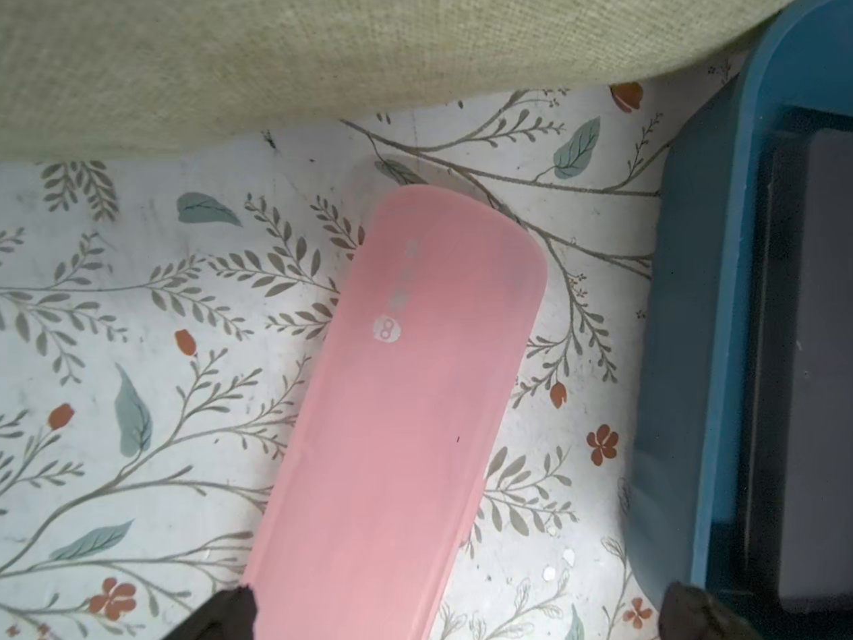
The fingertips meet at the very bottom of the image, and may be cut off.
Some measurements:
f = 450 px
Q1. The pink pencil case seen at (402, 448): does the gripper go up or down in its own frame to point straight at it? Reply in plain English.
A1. In gripper coordinates, pointing straight at the pink pencil case seen at (402, 448) requires the gripper to move down.

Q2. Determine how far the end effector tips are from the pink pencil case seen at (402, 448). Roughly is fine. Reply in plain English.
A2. Measured at the fingertips, my distance to the pink pencil case seen at (402, 448) is 10 centimeters.

